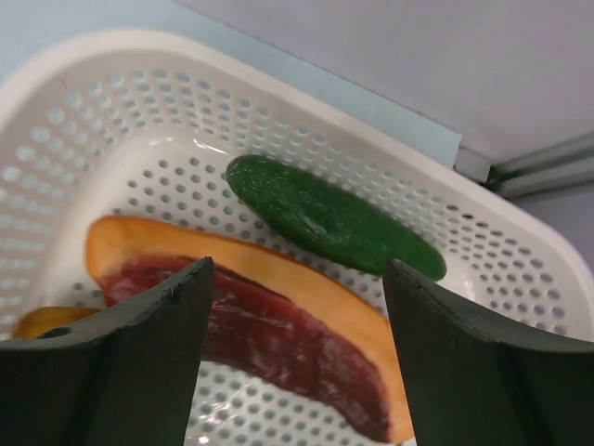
[request] How far away does the point at column 306, row 137 sit from the point where this was shot?
[reply] It's 21.1 centimeters away.
[request] How far away does the point at column 570, row 124 sit from the point where this was shot?
[reply] It's 24.5 centimeters away.
[request] How far away does the basket at column 84, row 122 sit from the point where this was shot?
[reply] It's 19.9 centimeters away.
[request] How far away does the point at column 172, row 66 sit from the point where this was shot?
[reply] It's 18.8 centimeters away.
[request] How far away does the slice at column 270, row 317 sit from the point where this was shot?
[reply] It's 22.1 centimeters away.
[request] How far away does the cucumber at column 329, row 218 sit from the point where this was shot?
[reply] It's 22.5 centimeters away.
[request] distance camera the point at column 288, row 177
[reply] About 22.3 centimeters from the camera.
[request] From where this photo was taken, how far away is the point at column 530, row 168?
[reply] The point at column 530, row 168 sits about 28.9 centimeters away.
